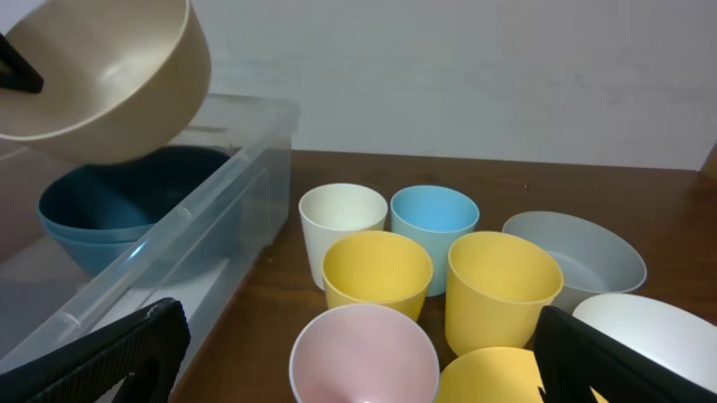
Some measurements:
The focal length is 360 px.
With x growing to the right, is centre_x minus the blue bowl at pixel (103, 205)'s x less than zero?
no

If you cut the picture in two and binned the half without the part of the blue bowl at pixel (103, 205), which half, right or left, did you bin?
right

